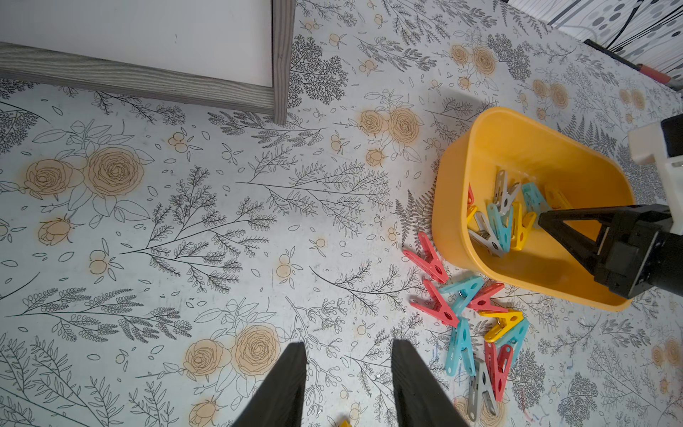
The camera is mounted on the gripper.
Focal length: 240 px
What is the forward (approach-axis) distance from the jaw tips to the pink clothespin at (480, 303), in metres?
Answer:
0.135 m
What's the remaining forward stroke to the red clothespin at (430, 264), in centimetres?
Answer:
14.0 cm
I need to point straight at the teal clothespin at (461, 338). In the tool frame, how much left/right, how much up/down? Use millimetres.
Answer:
122 mm to the right, 134 mm down
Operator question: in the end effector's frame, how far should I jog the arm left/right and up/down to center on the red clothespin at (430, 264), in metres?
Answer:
0.091 m to the right, 0.071 m down
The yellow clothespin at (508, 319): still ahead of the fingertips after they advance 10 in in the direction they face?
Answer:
No
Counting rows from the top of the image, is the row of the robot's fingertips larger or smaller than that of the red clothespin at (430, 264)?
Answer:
Larger
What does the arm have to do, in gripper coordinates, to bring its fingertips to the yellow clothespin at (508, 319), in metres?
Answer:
0.186 m to the right, 0.134 m down, 0.129 m forward
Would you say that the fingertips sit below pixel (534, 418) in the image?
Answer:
No
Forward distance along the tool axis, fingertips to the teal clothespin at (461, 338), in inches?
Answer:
4.2 in
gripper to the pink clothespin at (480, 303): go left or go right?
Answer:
Right
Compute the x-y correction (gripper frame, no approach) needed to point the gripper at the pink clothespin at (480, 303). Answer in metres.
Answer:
0.153 m to the right, 0.118 m down
